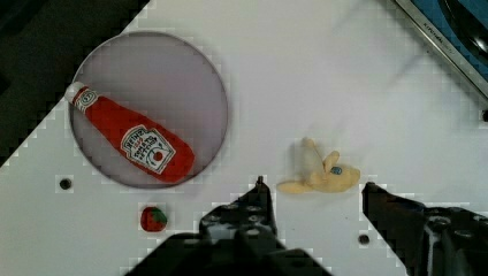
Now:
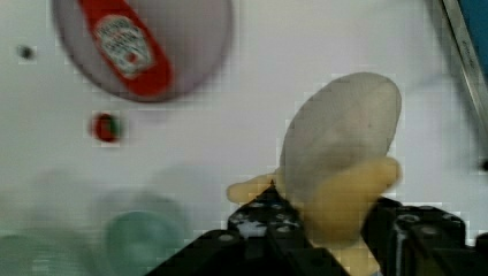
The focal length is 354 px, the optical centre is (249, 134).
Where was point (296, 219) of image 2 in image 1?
on the gripper
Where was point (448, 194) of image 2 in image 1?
[401, 79]
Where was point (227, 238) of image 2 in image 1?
on the gripper
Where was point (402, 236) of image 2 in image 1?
on the gripper
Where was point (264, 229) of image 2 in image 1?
on the gripper
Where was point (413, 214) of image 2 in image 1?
on the gripper
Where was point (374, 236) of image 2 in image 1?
on the gripper
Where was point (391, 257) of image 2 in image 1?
on the gripper
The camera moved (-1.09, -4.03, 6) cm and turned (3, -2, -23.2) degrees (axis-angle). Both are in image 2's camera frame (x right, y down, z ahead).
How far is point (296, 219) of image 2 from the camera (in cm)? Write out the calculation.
In image 1: it moves with the camera, so can't triangulate
Depth ≈ 12.5 cm
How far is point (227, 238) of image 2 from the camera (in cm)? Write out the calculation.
In image 1: it moves with the camera, so can't triangulate
Depth ≈ 10.5 cm
